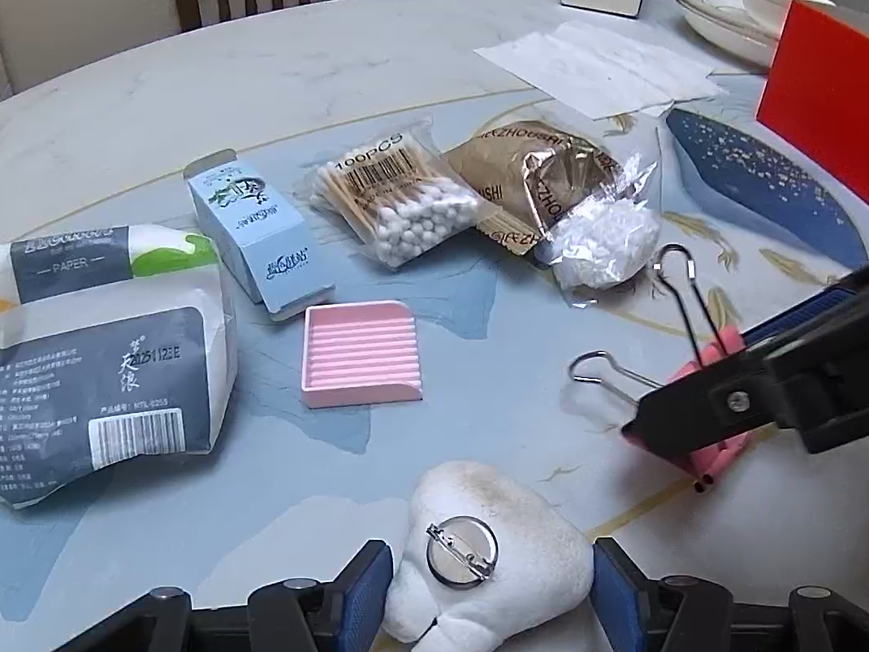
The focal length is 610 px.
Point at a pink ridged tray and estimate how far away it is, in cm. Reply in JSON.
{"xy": [363, 355], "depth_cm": 22.4}
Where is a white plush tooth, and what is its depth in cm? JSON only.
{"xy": [489, 575], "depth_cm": 13.8}
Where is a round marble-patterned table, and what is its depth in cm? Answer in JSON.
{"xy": [172, 79], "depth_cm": 39.1}
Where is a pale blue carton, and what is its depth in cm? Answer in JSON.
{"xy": [257, 229], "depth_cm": 22.1}
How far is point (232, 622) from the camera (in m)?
0.094
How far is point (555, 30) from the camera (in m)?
0.483
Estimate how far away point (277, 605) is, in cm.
9.6
